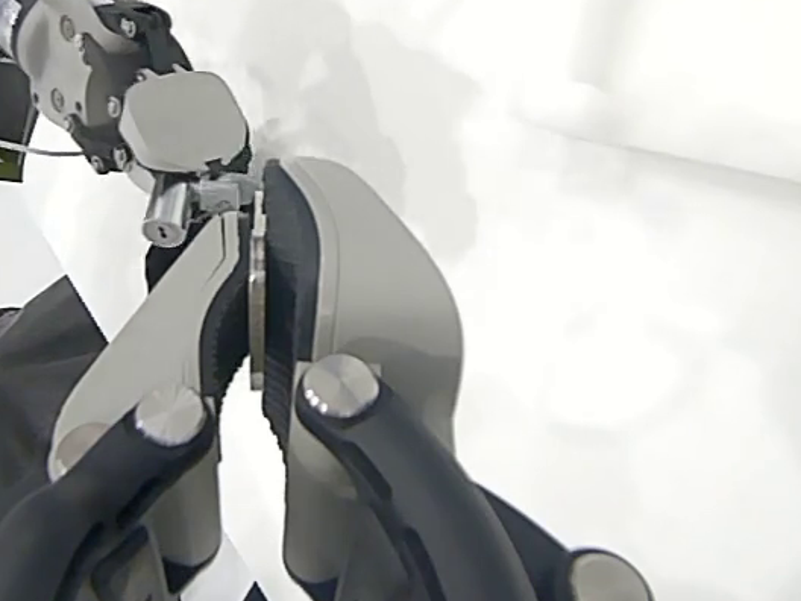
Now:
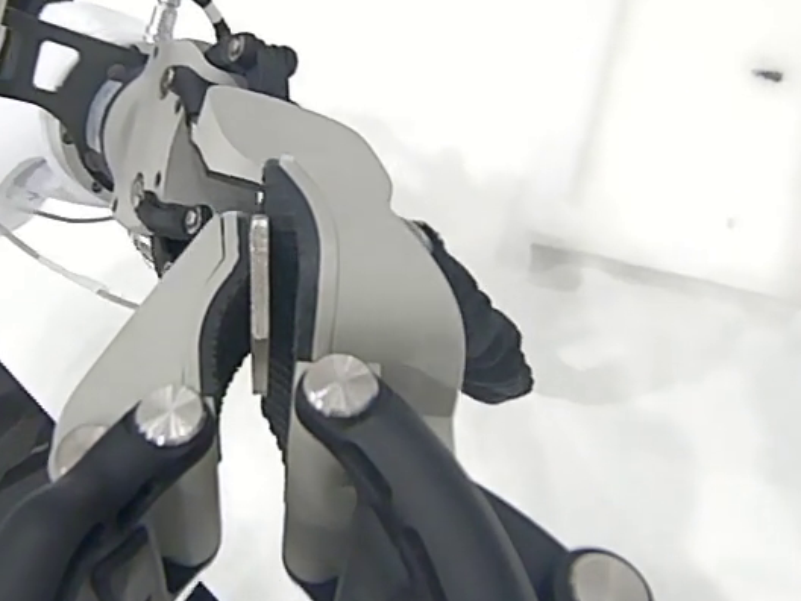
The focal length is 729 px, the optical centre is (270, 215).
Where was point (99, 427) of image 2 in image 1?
on the gripper
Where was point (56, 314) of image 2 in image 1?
[109, 230]
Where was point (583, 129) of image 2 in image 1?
out of view
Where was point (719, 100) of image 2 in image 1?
out of view
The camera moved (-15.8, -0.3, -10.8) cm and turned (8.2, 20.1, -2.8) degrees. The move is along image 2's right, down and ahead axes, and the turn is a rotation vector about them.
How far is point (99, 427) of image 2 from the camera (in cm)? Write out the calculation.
Match in image 1: it moves with the camera, so can't triangulate
Depth by eye ≈ 8.6 cm
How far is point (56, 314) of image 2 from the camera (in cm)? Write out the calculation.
Match in image 1: (109, 230)
Lens distortion: small
Corrected for the turn = (109, 230) rotated by (-8.2, -20.1, 2.8) degrees = (-204, 331)
Shift in x = -204 − 56 = -260 px
Pixels from centre = -204 − 270 = -474 px
Depth = (focal length × move right − pixels from centre × move ahead) ÷ shift = (729 × (-15.8) − (-474) × (-10.8)) ÷ (-260) = (-11518.2 − 5119.2) ÷ (-260) = -16637.4 ÷ (-260) = 64.0 cm
